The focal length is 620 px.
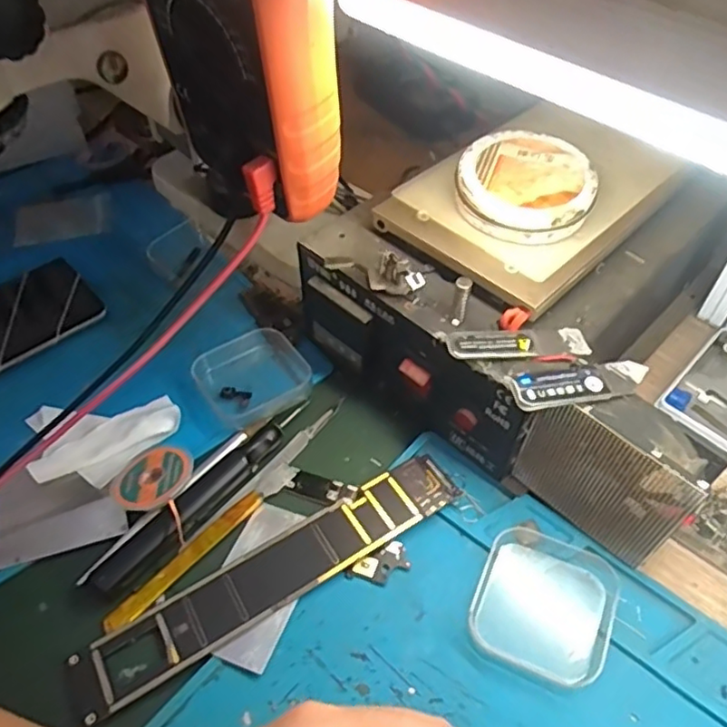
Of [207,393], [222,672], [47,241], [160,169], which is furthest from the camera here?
[160,169]

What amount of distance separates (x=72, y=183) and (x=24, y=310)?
0.560ft

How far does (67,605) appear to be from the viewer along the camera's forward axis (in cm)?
31.3

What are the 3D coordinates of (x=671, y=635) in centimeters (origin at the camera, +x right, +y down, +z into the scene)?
(14.9, 13.2, 29.5)

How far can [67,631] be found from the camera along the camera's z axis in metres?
0.30

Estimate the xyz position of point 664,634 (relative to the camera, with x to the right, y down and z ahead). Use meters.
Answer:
(0.146, 0.132, 0.295)

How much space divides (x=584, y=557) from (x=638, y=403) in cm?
9.2

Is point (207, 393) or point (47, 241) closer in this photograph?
point (207, 393)

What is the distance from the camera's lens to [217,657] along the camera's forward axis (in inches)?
11.55

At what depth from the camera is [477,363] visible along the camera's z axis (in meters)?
0.30

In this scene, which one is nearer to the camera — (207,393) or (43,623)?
(43,623)

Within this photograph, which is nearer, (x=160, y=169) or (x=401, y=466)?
(x=401, y=466)

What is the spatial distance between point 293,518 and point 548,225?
0.679 ft

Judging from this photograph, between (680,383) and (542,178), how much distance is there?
165mm

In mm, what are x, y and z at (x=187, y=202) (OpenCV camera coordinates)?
(-149, -136, 527)

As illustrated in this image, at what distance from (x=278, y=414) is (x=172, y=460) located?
6.5 centimetres

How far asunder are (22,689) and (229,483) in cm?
13.2

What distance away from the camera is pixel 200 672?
0.951 feet

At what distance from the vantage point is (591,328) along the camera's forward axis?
1.038 feet

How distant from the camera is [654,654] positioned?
0.29 m

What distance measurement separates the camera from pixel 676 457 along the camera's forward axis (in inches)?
10.63

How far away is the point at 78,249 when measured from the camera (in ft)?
1.59

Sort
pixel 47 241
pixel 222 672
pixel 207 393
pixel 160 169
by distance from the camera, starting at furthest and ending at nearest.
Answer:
pixel 160 169, pixel 47 241, pixel 207 393, pixel 222 672
